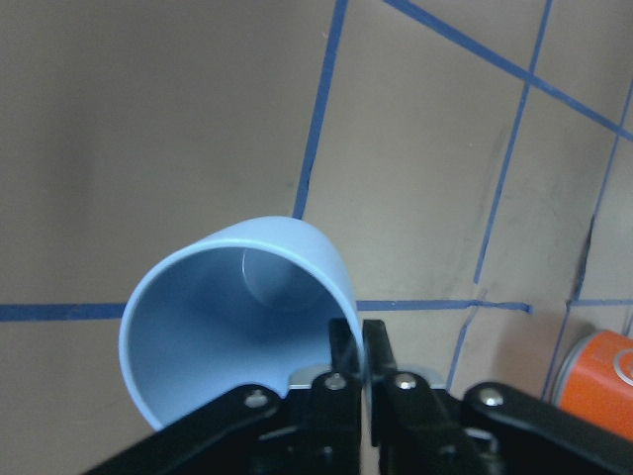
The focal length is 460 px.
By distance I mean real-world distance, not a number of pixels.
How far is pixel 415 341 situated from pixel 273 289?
0.257 meters

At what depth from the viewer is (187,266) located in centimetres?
17.9

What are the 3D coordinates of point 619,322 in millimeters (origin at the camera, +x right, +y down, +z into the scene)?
(494, 145, 772)

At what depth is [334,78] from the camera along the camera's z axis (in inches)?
12.86

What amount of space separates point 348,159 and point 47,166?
0.199 m

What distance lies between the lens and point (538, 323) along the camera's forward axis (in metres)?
0.604

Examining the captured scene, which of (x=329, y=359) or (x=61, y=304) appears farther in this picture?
(x=61, y=304)

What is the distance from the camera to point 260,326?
8.88 inches

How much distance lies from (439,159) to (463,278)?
138mm

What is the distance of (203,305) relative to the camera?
194mm

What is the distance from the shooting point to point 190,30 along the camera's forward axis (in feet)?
0.860

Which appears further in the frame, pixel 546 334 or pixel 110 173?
pixel 546 334

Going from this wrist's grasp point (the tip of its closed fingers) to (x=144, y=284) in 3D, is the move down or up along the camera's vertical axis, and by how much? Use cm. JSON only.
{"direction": "up", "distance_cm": 2.4}

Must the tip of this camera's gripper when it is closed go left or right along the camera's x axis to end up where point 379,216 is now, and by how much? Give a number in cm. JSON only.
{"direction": "right", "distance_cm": 3.4}

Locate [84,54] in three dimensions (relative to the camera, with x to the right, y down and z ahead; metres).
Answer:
(-0.123, -0.092, 0.235)

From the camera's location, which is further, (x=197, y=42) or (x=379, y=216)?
(x=379, y=216)

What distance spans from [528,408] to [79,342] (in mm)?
255

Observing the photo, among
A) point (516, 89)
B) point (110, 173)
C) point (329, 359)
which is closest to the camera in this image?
point (329, 359)

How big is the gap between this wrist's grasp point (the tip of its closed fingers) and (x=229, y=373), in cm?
5.8

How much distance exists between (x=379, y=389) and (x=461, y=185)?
35.5 centimetres

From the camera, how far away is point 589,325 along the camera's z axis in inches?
27.73

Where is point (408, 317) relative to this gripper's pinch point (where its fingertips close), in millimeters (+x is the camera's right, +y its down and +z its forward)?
(70, 40, 285)

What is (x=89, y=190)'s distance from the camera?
0.254 metres

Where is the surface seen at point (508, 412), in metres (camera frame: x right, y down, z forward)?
(0.040, 0.038, 0.099)

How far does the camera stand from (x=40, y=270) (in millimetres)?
250

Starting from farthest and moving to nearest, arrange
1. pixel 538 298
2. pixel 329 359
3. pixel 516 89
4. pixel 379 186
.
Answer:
pixel 538 298 → pixel 516 89 → pixel 379 186 → pixel 329 359

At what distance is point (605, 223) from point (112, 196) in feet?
2.114
